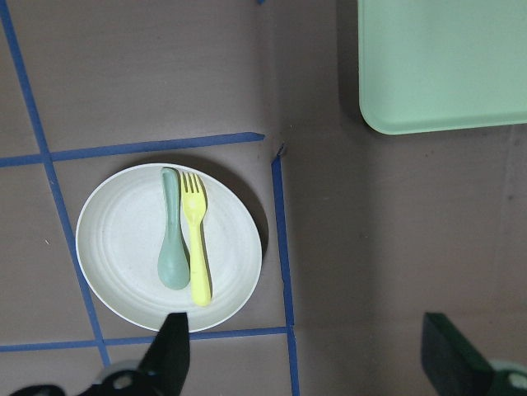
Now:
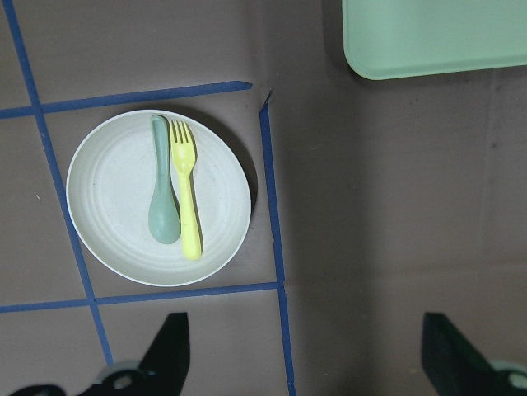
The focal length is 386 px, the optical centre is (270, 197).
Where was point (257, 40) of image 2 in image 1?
[270, 92]
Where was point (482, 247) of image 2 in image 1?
[495, 295]
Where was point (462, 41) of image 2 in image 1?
[480, 96]
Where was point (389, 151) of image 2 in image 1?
[402, 202]
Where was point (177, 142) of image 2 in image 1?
[188, 192]
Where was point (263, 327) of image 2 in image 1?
[271, 369]
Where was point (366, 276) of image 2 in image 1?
[376, 323]
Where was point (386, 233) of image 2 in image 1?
[398, 281]
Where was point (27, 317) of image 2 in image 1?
[35, 356]
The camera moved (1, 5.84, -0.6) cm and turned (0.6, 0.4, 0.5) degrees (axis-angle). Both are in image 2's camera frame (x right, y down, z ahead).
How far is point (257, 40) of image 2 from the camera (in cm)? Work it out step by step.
Match in image 1: (270, 92)
Lens distortion: small
With the camera's turn undone = (270, 92) rotated by (-0.6, -0.4, -0.5) degrees = (266, 96)
Parallax in y = 96 - 40 = 56 px
Pixels from centre = 96 - 197 = -101 px
Depth = (focal length · move down - pixels from centre · move ahead) / parallax = (386 · 5.84 - (-101) · (-0.6)) / 56 = (2254.24 - 60.6) / 56 = 2193.64 / 56 = 39.2 cm
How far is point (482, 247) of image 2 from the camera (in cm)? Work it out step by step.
Match in image 1: (495, 295)
Lens distortion: small
With the camera's turn undone = (495, 295) rotated by (-0.6, -0.4, -0.5) degrees = (493, 297)
Parallax in y = 297 - 247 = 50 px
Pixels from centre = 297 - 197 = 100 px
Depth = (focal length · move down - pixels from centre · move ahead) / parallax = (386 · 5.84 - 100 · (-0.6)) / 50 = (2254.24 - (-60)) / 50 = 2314.24 / 50 = 46.3 cm
